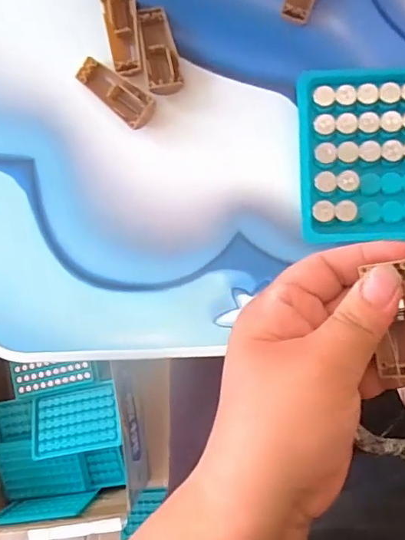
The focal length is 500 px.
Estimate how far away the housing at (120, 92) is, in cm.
28.6
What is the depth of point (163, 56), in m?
0.282
